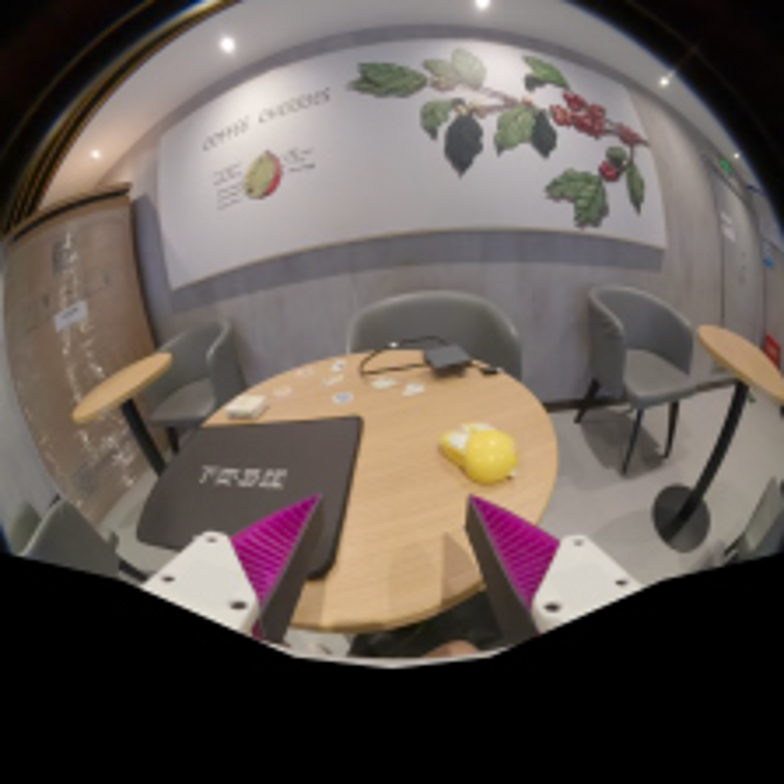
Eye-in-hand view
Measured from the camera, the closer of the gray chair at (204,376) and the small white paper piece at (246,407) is the small white paper piece.
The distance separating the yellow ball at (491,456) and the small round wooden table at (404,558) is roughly 13 cm.
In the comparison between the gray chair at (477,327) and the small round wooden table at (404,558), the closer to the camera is the small round wooden table.
